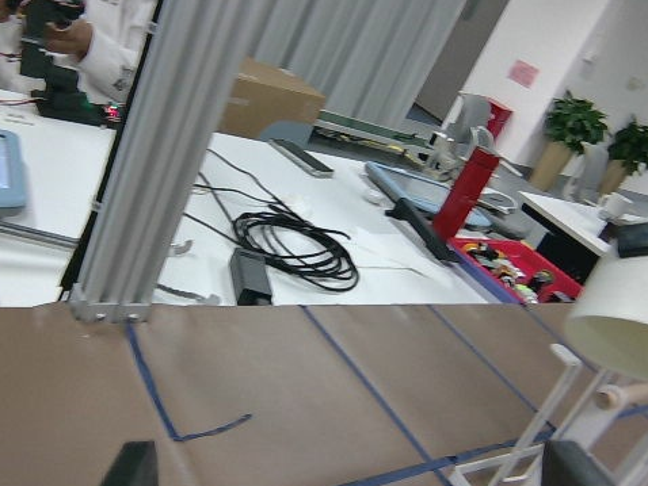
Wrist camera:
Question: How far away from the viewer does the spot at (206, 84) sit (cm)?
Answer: ~47.7 centimeters

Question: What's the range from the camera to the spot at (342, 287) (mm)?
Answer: ~1016 millimeters

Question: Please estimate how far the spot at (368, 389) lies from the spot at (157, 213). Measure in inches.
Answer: ~11.8 inches

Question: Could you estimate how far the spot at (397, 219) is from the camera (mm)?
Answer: ~1415 millimeters

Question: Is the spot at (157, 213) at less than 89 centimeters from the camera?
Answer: Yes

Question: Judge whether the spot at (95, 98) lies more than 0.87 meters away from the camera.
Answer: Yes

